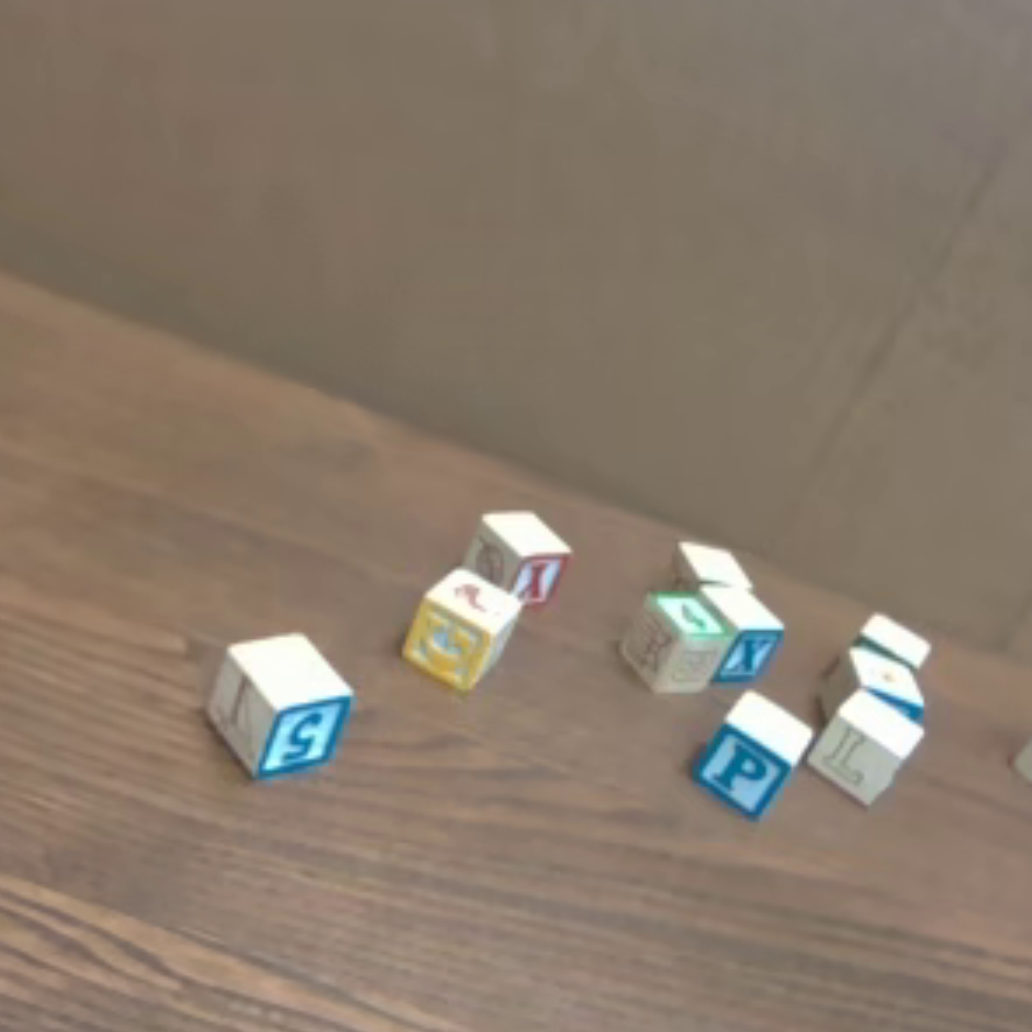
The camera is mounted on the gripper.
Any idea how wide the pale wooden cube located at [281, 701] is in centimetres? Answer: 3.9
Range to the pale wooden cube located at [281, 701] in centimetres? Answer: 34.2
